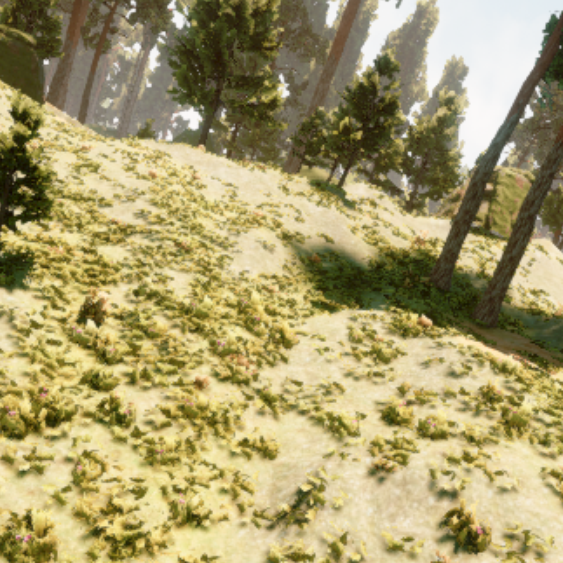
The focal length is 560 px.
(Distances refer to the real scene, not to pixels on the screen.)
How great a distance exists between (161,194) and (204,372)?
9893 millimetres

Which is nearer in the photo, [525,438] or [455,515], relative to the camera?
[455,515]

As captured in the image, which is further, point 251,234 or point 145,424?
point 251,234

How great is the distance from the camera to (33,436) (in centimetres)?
915

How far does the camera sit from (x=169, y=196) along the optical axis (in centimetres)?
1981

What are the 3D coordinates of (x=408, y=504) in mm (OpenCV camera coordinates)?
(2057, 3588, 8395)

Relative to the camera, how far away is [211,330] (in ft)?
42.2

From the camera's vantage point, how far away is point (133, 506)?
8223 millimetres

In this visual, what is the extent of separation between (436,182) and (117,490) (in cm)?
3655

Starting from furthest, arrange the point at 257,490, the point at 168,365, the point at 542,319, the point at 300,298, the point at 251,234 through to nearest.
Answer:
the point at 542,319, the point at 251,234, the point at 300,298, the point at 168,365, the point at 257,490

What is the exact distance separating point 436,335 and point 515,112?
984 centimetres

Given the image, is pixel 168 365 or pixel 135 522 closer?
pixel 135 522

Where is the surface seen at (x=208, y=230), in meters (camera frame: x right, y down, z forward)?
(-2.24, -1.46, 18.35)

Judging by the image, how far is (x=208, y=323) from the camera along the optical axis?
514 inches

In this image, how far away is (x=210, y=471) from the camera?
30.4 feet

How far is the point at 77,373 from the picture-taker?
10.8 metres

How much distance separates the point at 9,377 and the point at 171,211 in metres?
9.46

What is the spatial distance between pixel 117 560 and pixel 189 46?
85.3 feet

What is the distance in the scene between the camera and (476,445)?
9396mm

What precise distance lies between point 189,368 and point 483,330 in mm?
10343

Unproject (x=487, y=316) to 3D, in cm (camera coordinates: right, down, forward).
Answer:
(687, 121, 1813)

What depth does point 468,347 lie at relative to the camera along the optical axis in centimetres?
1313

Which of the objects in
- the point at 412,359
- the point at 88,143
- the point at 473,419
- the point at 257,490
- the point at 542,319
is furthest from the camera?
the point at 88,143
